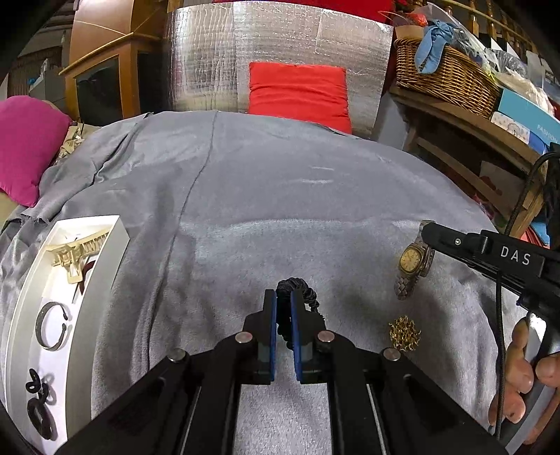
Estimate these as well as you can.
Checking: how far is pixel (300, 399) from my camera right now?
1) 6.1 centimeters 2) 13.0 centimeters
2

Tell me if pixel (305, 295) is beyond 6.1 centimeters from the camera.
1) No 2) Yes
2

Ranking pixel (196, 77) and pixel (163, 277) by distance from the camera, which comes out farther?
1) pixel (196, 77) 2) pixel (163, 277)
1

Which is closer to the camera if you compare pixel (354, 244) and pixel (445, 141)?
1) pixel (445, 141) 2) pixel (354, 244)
2

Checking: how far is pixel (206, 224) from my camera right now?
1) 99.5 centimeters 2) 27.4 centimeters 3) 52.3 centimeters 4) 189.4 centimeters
2

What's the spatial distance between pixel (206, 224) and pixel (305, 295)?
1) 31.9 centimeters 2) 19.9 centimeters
2

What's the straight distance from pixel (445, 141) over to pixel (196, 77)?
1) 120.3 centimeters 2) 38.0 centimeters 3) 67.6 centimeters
1

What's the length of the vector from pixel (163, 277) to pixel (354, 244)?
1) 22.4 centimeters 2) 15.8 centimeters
1

